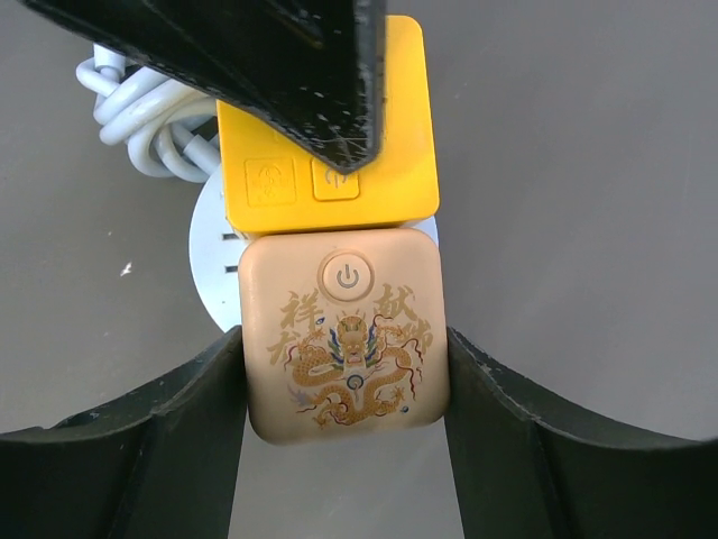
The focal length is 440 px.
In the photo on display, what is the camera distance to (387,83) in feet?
0.406

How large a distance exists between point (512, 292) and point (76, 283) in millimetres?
200

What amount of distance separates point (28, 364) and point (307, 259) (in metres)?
0.145

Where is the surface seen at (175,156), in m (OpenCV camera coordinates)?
(-0.073, -0.047, 0.175)

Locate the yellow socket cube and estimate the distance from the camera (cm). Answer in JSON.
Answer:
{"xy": [410, 145], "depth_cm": 12.4}

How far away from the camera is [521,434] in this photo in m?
0.075

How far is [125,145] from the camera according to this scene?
190 millimetres

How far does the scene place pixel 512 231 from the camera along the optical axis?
221 mm

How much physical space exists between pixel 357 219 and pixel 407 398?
0.052m

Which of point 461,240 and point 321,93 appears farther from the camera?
point 461,240

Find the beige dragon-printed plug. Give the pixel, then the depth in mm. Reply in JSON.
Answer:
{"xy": [348, 370], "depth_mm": 119}

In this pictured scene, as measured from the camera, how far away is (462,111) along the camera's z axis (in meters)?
0.218

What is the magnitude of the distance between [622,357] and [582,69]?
155mm

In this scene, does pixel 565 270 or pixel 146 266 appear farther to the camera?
pixel 565 270

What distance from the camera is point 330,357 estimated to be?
11.8 cm

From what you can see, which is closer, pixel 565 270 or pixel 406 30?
pixel 406 30

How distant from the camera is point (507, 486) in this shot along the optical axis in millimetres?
81

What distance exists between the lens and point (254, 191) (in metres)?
0.116

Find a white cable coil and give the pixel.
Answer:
(134, 124)

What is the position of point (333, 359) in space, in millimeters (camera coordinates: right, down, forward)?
(-7, 23, 118)
